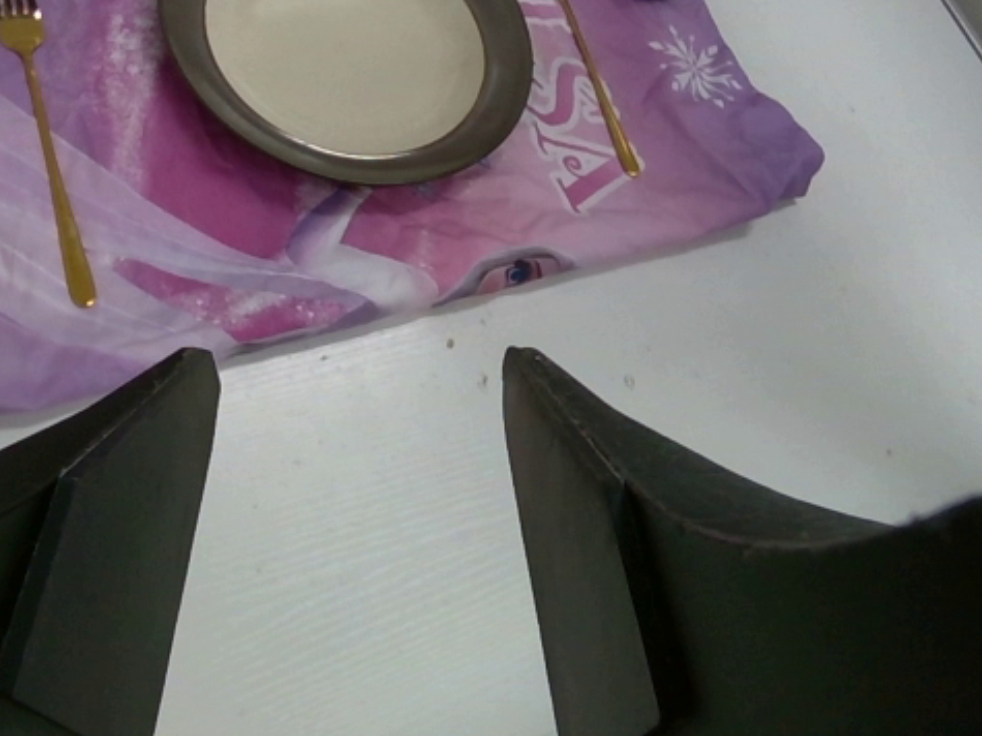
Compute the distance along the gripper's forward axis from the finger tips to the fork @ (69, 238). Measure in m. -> Roughly 0.181 meters
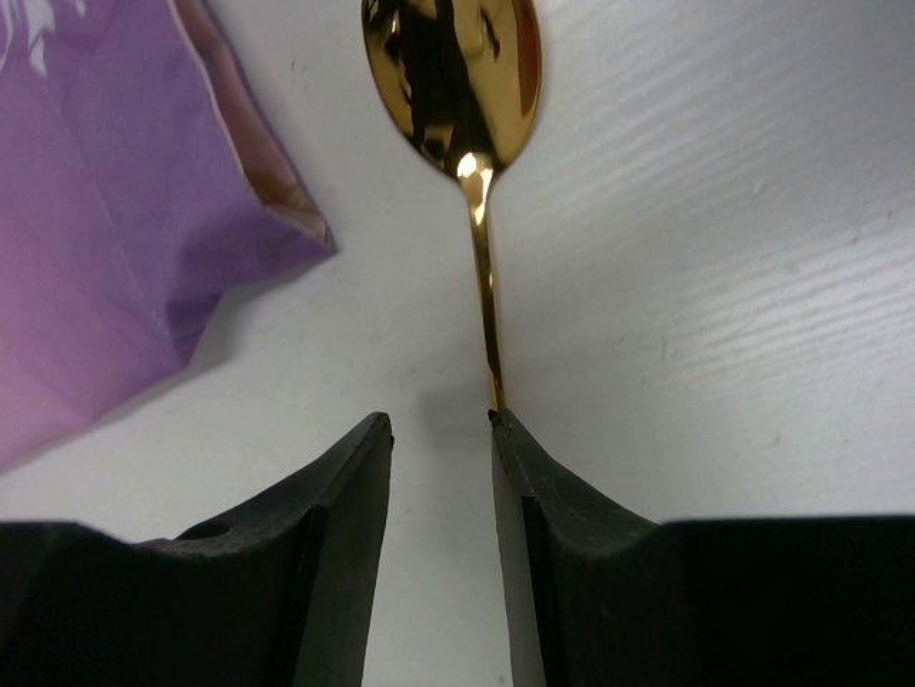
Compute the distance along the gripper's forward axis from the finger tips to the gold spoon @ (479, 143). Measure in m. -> Roughly 0.050 meters
